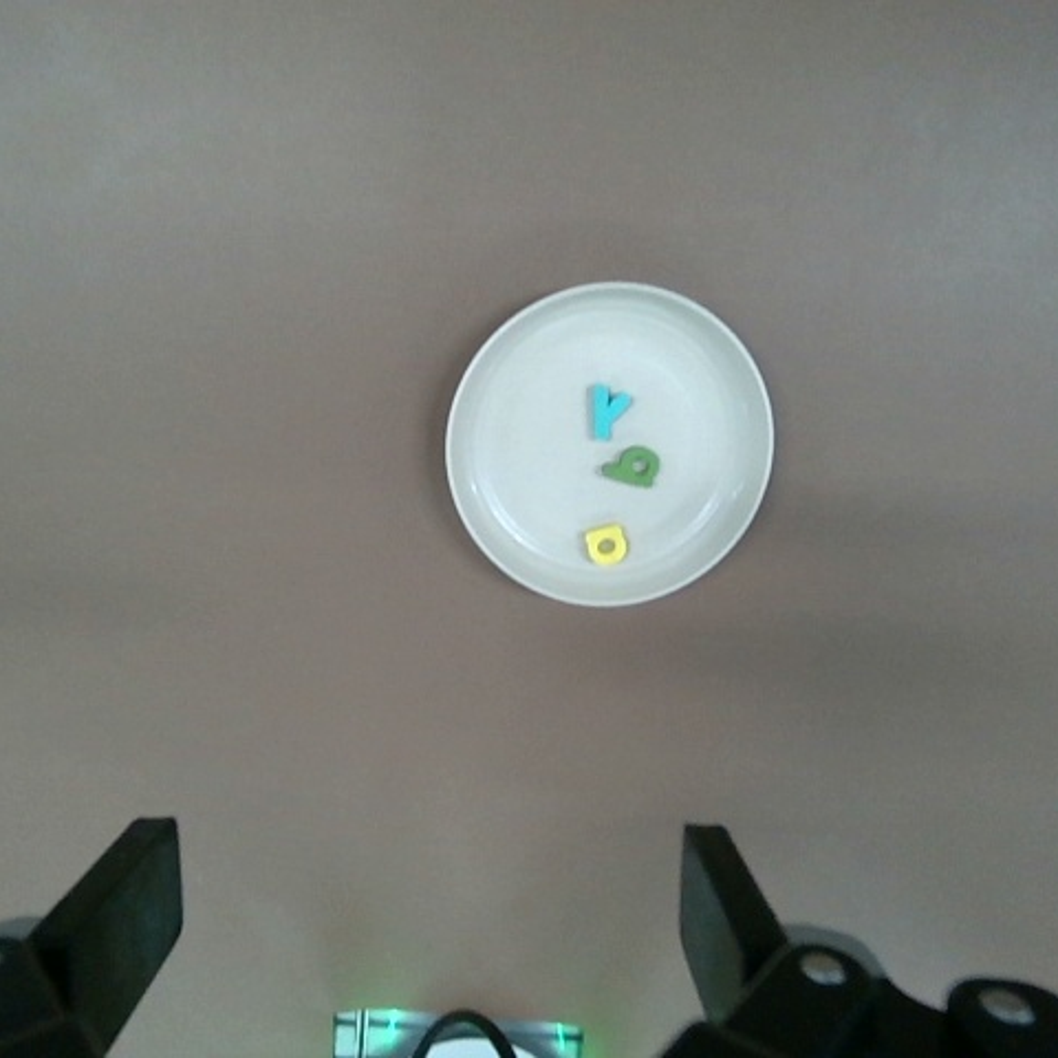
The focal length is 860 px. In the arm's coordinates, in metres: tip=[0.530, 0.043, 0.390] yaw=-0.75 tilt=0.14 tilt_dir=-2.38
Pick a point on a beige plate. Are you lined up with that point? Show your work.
Beige plate: at (512, 497)
Where the gripper would land: (476, 474)
Offset right in the image ≈ 0.023 m
Offset up in the image ≈ -0.016 m
Image right, in the arm's axes = (cos(yaw), sin(yaw)) = (cos(-0.75), sin(-0.75)) = (0.732, -0.682)
Image up, in the arm's axes = (-sin(yaw), cos(yaw)) = (0.682, 0.732)
Move = offset right * image right + offset up * image up = 0.023 * (0.732, -0.682) + (-0.016) * (0.682, 0.732) = (0.006, -0.027) m
Goal = tip + move = (0.530, 0.043) + (0.006, -0.027) = (0.536, 0.016) m
Distance to move = sqrt(0.006^2 + (-0.027)^2) = 0.028 m
Lined up (within 0.02 m)? 0.028 >= 0.02, so no
